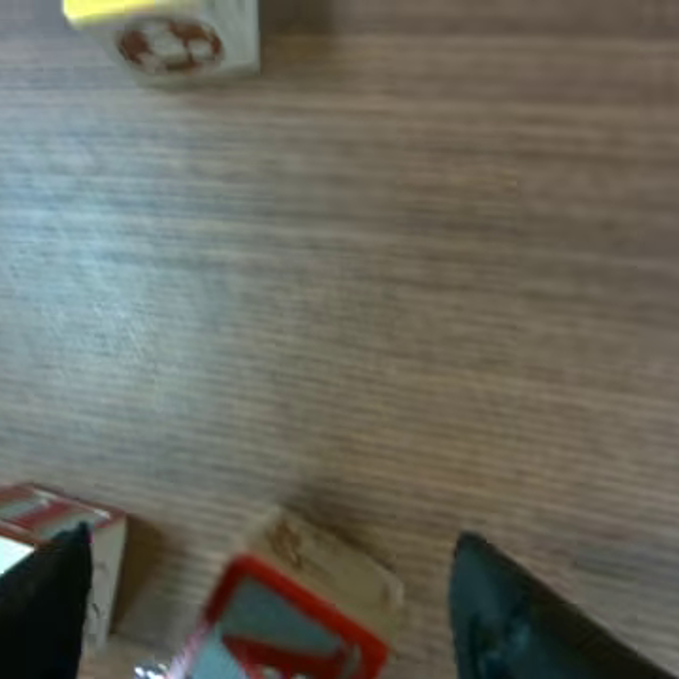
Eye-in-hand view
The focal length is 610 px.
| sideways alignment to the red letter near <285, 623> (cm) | 0.3 right |
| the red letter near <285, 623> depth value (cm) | 10.0 |
